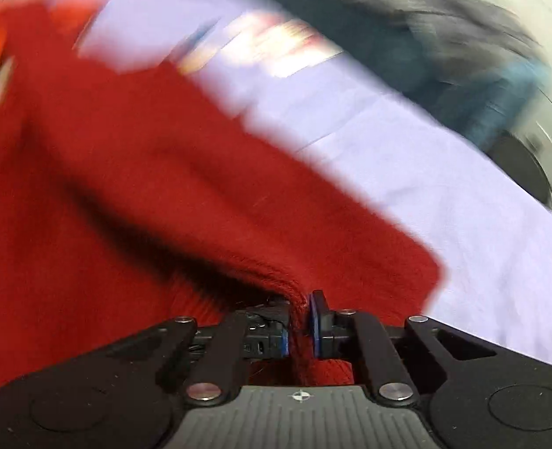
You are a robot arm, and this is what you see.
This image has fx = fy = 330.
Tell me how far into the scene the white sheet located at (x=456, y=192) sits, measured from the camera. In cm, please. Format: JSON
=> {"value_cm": 32.2}
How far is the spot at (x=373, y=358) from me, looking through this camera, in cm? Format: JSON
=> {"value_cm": 6.8}
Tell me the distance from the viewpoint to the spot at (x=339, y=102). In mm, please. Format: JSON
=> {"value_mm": 382}
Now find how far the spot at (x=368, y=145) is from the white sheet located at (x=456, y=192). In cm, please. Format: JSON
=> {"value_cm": 11.3}
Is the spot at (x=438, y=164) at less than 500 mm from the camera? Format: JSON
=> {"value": true}
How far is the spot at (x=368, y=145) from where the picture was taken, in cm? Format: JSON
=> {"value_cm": 34.9}
